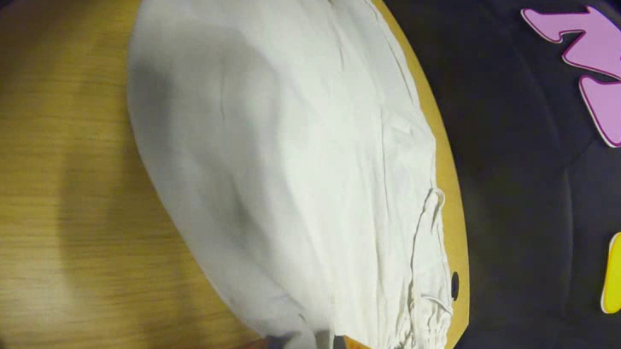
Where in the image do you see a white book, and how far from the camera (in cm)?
I don't see any white book in this image.
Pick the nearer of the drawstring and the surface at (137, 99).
The surface at (137, 99).
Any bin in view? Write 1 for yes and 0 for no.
0
